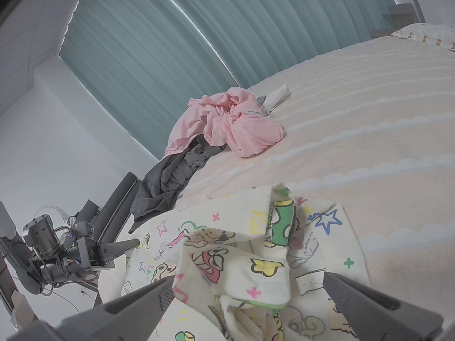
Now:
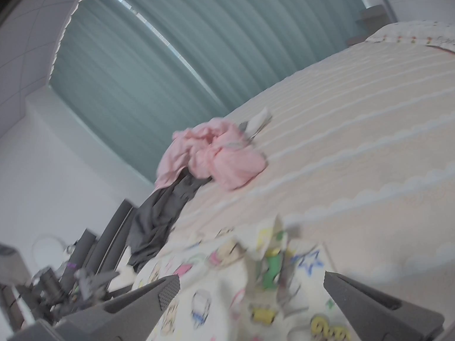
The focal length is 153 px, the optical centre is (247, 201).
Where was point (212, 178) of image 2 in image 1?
[226, 146]
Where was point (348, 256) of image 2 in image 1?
[367, 219]
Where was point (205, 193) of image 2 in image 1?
[217, 162]
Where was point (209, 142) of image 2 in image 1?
[226, 110]
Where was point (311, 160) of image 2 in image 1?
[331, 133]
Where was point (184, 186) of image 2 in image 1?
[196, 154]
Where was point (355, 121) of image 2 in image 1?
[376, 104]
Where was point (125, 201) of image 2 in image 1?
[130, 173]
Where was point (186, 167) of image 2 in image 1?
[200, 134]
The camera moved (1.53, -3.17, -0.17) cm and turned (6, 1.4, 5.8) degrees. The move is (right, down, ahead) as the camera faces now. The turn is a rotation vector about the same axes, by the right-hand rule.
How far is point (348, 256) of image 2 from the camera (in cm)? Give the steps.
Same point in image 1: (367, 219)
Lens distortion: too large to triangulate
Estimated depth ≈ 11.6 cm
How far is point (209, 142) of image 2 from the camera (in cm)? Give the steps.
Same point in image 1: (226, 110)
Lens distortion: too large to triangulate
Estimated depth ≈ 36.7 cm
